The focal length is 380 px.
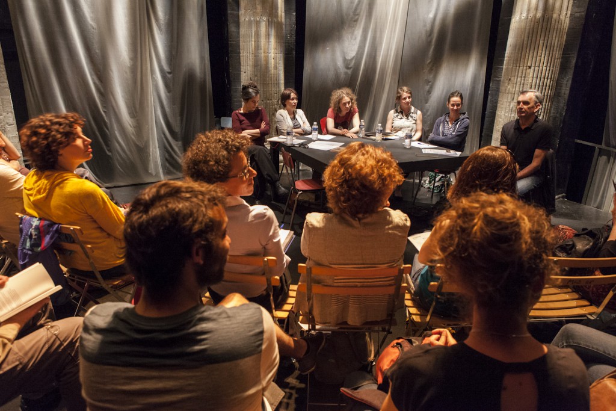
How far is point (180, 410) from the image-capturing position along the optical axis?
2.94ft

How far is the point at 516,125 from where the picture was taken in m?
3.85

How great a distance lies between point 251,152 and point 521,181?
289 centimetres

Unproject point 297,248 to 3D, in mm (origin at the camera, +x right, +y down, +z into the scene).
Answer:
(-100, 411, 3625)

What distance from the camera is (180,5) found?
16.7ft

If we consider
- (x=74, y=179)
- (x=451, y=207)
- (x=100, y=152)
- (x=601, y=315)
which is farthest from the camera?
(x=100, y=152)

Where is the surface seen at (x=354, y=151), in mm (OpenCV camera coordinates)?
(234, -275, 1942)

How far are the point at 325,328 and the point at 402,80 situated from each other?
5.28m

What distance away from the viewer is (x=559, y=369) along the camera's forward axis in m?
0.89

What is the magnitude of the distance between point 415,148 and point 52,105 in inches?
165

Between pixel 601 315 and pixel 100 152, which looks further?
pixel 100 152

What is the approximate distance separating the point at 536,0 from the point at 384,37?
7.73ft

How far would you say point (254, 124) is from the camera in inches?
193

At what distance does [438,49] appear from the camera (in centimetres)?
579

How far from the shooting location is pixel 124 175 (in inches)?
204

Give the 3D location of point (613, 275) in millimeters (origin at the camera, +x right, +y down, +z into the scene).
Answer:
(1417, 323, 1771)

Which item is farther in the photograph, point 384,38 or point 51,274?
point 384,38

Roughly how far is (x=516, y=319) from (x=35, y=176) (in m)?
2.38

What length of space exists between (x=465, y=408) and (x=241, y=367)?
528 millimetres

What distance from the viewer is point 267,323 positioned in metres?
1.03

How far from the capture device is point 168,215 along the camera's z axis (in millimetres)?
971

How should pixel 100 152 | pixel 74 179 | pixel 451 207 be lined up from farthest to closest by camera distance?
pixel 100 152, pixel 74 179, pixel 451 207

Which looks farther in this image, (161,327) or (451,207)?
(451,207)
